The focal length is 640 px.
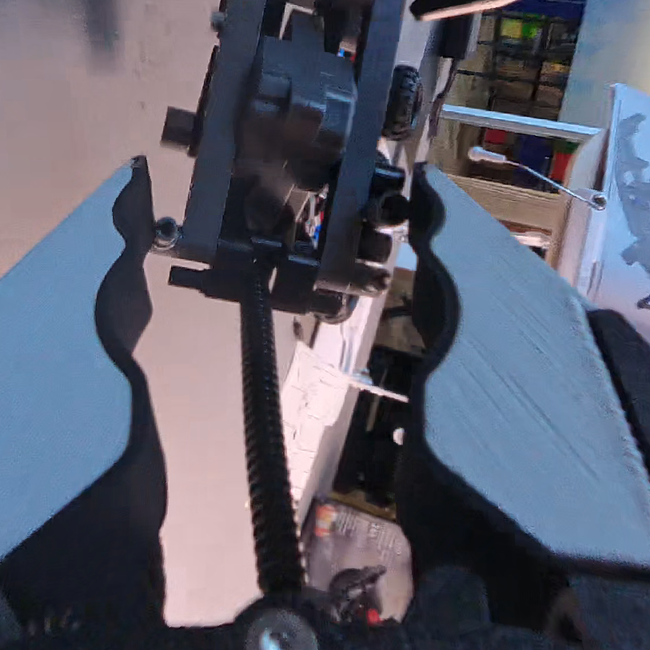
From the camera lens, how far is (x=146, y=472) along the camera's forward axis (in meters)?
0.07

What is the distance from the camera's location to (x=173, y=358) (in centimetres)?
25.7

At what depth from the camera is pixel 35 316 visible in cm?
8.9

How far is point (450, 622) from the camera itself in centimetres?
6.1

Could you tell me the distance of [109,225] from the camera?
10.7 centimetres

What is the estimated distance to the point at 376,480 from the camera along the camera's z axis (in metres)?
2.52

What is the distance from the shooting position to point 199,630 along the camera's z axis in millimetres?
57

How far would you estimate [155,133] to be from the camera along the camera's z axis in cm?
19.7
